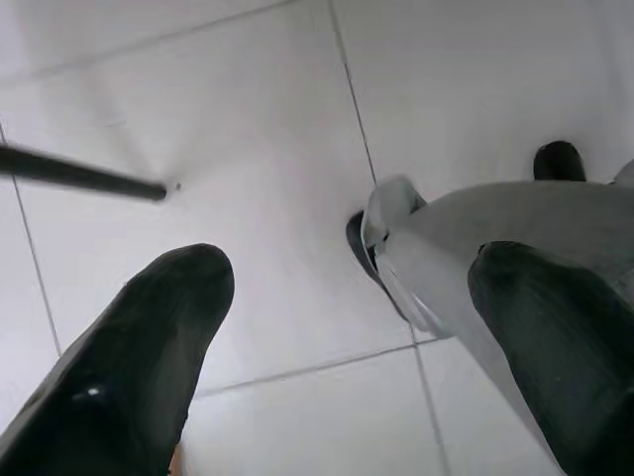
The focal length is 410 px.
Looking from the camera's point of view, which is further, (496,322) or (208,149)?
(208,149)

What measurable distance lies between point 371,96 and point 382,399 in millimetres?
491

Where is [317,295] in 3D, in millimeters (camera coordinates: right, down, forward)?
(-9, 94, 650)

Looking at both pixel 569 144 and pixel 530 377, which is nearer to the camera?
pixel 530 377

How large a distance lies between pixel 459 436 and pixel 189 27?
79.2 cm

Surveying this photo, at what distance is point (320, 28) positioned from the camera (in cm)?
61.5

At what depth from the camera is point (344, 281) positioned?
64.8 cm

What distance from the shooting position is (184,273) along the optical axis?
0.264 ft

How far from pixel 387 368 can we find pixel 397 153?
1.149 ft

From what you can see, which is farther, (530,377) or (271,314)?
(271,314)

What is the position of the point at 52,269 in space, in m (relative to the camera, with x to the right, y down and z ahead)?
(-0.453, 0.054, 0.663)

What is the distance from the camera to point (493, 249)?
0.311 feet

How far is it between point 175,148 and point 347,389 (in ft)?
1.588

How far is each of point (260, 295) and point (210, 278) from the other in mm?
577

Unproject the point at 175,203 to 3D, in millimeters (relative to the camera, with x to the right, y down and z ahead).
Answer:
(-238, -54, 644)

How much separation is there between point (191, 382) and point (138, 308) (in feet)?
0.073

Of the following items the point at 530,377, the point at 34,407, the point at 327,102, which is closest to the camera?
the point at 34,407

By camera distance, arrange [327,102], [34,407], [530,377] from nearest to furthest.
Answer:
[34,407], [530,377], [327,102]

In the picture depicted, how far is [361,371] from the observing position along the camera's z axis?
66.4 centimetres

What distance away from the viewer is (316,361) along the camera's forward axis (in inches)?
25.77

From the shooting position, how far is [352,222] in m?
0.632

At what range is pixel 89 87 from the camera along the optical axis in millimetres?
648

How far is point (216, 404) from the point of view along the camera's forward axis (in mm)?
680
